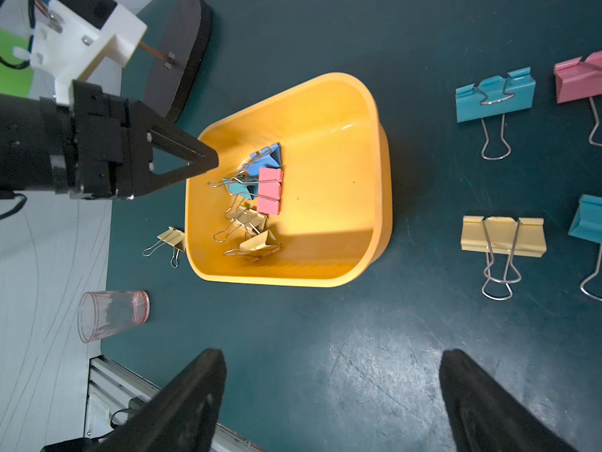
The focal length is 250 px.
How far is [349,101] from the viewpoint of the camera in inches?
8.91

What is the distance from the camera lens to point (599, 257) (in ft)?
0.486

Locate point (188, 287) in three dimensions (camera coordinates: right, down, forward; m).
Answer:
(-0.173, 0.089, 0.416)

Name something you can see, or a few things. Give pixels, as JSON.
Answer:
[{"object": "clear pink cup", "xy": [112, 315]}]

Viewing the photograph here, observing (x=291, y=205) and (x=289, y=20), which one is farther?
(x=289, y=20)

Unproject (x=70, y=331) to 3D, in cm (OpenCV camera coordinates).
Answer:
(-47.6, 20.5, 58.6)

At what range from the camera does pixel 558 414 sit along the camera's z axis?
0.157 m

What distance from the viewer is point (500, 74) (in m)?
0.190

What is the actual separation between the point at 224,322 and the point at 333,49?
35.3 cm

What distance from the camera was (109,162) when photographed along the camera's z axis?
182 mm

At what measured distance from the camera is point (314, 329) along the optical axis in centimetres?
27.6

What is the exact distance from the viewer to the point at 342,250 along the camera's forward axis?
26.1cm

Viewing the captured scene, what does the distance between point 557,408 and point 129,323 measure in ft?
1.816

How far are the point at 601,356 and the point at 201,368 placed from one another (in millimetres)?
237

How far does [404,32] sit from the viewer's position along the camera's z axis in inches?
9.50

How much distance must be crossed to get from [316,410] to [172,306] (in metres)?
0.287

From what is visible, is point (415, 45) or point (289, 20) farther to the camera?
point (289, 20)

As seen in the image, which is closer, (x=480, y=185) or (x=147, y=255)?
(x=480, y=185)
